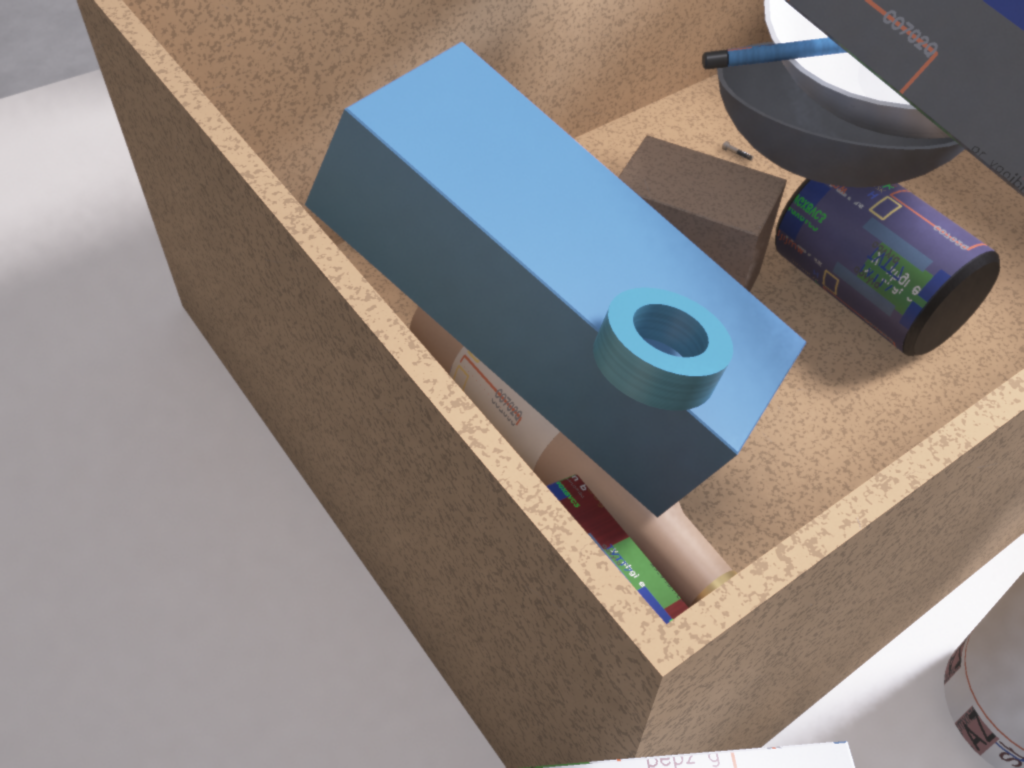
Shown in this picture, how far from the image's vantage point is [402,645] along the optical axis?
1.572 ft

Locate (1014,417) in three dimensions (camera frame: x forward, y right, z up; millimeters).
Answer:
(296, 148, -10)

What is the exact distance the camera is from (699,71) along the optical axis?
75.6cm

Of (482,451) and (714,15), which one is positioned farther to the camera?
(714,15)

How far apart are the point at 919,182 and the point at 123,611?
57.3cm

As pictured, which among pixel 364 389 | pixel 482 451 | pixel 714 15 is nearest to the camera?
pixel 482 451

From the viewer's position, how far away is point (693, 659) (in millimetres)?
251

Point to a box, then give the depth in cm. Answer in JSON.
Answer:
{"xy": [540, 265], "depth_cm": 42.4}

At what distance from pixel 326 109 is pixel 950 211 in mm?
418

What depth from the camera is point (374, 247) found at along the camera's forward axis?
462 millimetres

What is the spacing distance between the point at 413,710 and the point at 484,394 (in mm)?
158

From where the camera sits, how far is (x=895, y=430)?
0.561m

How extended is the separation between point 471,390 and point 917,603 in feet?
0.772

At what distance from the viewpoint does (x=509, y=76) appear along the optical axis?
63.9cm

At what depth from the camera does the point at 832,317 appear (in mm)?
614

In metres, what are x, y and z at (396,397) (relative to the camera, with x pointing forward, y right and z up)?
(0.322, -0.037, -0.004)

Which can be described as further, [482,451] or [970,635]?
[970,635]

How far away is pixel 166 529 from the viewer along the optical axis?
1.694ft
